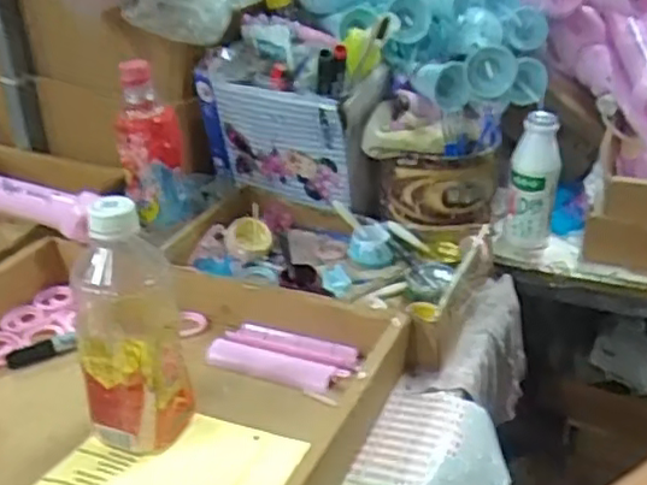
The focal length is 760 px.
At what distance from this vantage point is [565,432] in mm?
964

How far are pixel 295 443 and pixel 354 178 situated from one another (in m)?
0.33

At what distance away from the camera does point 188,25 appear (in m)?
0.77

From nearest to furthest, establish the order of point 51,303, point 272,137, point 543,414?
1. point 51,303
2. point 272,137
3. point 543,414

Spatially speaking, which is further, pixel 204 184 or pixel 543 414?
pixel 543 414

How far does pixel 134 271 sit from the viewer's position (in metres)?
0.52

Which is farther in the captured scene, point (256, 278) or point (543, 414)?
point (543, 414)

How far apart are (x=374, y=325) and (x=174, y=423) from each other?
0.591 ft

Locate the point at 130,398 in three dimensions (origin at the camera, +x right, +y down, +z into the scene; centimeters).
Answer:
(-13.2, 10.7, 52.9)

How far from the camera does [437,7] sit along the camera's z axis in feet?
2.79

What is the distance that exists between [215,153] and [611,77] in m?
0.48

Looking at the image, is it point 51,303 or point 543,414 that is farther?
point 543,414

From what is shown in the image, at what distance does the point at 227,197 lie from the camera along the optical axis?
0.84 metres

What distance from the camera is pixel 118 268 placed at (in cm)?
51.0

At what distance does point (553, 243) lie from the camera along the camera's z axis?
0.82m

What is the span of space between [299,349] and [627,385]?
0.54m

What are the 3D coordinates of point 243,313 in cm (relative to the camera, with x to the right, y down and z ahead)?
(-7.1, 6.4, 68.9)

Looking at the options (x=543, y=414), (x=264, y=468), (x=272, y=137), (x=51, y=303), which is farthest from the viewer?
(x=543, y=414)

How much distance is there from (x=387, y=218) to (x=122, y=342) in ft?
1.25

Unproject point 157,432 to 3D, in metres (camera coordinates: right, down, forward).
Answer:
(-0.118, 0.135, 0.548)

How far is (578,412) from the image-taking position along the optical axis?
3.144 feet

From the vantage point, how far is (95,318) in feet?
1.77

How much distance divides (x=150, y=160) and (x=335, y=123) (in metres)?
0.18
